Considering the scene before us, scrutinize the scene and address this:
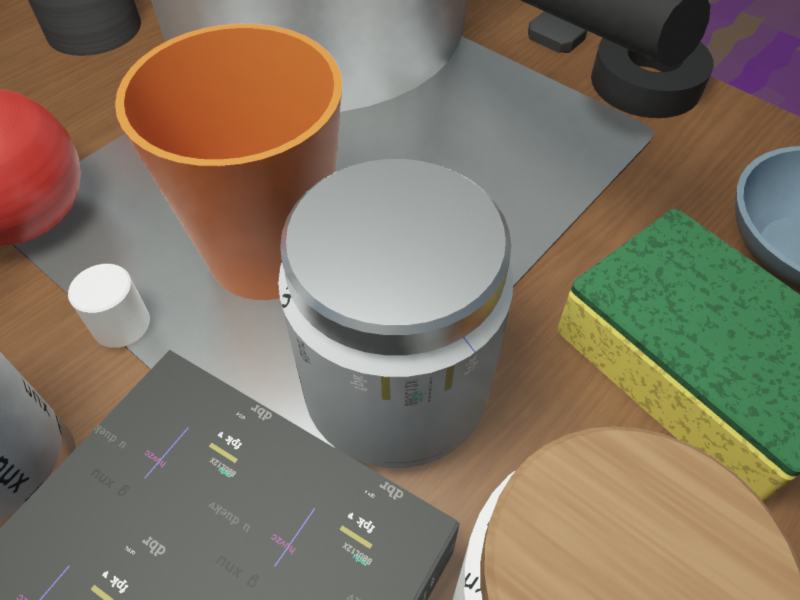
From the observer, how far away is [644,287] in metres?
0.276

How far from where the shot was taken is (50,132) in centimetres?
30.6

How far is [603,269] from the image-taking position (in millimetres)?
281

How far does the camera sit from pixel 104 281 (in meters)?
0.284

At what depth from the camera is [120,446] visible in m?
0.234

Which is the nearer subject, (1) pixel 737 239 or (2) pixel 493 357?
(2) pixel 493 357

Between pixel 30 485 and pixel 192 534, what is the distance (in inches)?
2.82

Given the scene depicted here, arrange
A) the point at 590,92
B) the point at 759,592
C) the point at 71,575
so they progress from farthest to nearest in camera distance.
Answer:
1. the point at 590,92
2. the point at 71,575
3. the point at 759,592

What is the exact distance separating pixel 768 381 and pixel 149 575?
223 mm

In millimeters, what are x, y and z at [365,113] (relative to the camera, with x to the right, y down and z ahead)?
(-20, -107, 392)

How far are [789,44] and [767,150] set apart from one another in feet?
4.665

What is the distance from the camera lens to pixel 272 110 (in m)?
0.303

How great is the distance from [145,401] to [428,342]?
0.371 feet

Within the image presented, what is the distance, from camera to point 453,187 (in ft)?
0.726

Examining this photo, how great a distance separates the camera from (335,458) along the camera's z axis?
0.232 metres

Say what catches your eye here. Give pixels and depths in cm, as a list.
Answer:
- cylinder (109, 305): 27.7 cm
- plug (555, 33): 42.6 cm

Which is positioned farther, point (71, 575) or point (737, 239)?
point (737, 239)

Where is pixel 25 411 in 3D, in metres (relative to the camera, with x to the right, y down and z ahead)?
(-0.129, 0.038, 0.234)
